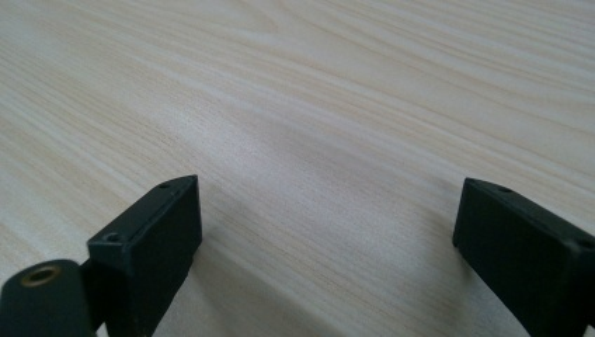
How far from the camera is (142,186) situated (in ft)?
0.370

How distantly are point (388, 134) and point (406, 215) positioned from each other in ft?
0.113

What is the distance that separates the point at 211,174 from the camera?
0.379 ft

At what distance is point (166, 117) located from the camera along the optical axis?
0.127m

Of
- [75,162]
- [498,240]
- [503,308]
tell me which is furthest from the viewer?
[75,162]

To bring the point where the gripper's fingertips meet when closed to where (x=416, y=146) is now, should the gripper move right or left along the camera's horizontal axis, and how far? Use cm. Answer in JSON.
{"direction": "right", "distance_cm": 3.9}

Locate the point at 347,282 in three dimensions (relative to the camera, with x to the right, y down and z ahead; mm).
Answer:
(16, 37, 98)

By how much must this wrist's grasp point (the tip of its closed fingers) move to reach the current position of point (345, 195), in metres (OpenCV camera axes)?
(0.009, 0.004, 0.000)

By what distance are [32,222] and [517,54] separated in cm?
21.6

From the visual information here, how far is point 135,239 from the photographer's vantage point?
0.055m

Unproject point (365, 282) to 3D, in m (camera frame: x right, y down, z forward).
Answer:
(0.022, 0.037, 0.098)

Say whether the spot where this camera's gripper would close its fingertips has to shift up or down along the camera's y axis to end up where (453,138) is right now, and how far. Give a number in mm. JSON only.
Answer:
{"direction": "up", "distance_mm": 19}

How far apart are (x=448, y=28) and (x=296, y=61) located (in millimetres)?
80

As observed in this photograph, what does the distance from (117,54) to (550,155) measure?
0.194 m

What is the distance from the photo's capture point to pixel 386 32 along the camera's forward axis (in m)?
0.152

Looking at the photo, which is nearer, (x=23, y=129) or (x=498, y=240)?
(x=498, y=240)

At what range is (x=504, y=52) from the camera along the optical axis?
14.6cm

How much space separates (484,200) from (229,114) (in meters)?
0.097

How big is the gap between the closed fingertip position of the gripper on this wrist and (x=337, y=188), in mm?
6

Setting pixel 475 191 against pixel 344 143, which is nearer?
pixel 475 191

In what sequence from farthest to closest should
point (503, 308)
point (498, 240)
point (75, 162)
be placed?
point (75, 162) > point (503, 308) > point (498, 240)

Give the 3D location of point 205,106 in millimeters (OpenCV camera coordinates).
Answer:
(-39, -27, 130)

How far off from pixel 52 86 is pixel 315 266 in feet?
0.455

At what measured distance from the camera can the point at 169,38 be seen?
0.489 ft

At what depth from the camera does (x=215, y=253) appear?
0.102m

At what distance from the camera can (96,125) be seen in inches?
4.94

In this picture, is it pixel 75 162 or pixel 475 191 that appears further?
pixel 75 162
